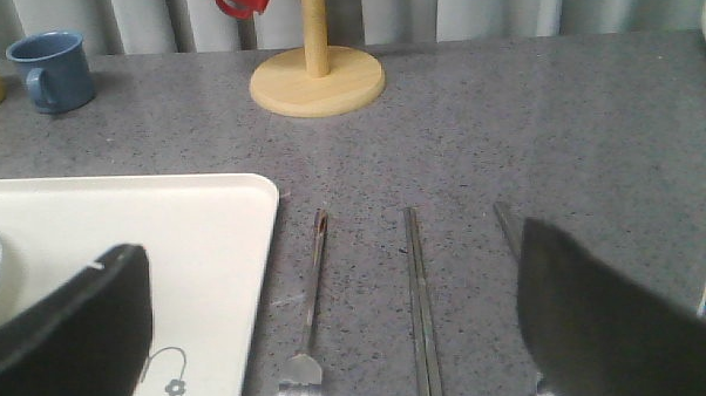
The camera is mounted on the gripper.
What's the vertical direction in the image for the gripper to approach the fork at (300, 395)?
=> down
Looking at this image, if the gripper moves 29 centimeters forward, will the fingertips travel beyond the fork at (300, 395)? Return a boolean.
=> true
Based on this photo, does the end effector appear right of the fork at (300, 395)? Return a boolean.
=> true
